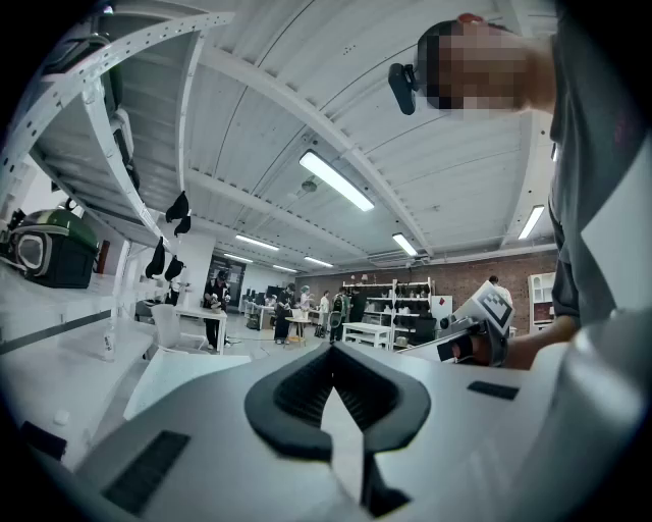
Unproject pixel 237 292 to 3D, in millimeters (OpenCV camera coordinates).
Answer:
(-3540, 1104, 5339)

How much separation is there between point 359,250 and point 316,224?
1.71 meters

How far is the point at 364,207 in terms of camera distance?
2087mm

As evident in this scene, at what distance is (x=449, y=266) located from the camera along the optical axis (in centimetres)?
373.1

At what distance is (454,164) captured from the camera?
1.42m

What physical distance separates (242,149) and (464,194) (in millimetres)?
3310

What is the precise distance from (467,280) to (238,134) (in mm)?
5595

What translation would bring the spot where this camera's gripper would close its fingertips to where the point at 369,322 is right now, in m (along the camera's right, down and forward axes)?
(1.200, 1.759, 4.323)

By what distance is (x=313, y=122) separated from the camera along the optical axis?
3.742 ft

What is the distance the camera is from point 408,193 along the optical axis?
2133 mm

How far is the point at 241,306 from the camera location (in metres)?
5.29

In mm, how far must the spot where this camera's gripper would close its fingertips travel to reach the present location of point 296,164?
2337

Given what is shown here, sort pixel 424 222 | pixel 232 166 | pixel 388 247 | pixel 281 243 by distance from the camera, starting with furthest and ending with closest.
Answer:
pixel 281 243, pixel 388 247, pixel 424 222, pixel 232 166

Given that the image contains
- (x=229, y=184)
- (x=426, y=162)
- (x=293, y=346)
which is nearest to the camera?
(x=426, y=162)

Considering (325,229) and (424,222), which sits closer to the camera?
(424,222)

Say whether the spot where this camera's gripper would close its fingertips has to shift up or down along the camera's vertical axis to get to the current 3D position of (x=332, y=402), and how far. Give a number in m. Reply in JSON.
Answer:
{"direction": "down", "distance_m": 1.589}

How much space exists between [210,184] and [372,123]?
2609 mm

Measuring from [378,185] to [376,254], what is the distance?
10.303ft

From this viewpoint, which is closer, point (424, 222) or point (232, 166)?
point (232, 166)

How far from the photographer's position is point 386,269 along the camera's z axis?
4934mm

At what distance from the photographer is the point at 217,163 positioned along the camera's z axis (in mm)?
1809

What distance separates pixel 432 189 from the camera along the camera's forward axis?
1921 millimetres

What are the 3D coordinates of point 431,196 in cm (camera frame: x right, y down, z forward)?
(161.8, -107.3, 206.4)

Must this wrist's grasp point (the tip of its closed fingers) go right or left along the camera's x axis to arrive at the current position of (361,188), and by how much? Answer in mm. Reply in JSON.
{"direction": "right", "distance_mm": 481}

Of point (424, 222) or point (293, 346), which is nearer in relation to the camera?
point (424, 222)

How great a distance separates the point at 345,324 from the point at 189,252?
530.0 centimetres

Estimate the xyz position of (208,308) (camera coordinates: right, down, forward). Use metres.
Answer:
(-2.161, 0.801, 2.252)
